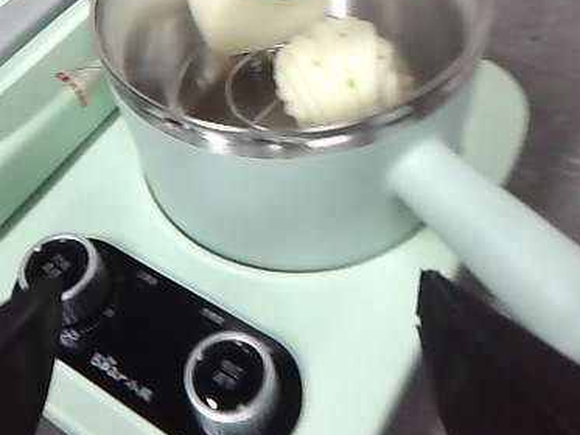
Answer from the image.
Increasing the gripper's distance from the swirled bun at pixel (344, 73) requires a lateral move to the left.
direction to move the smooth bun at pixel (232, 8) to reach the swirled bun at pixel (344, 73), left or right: right
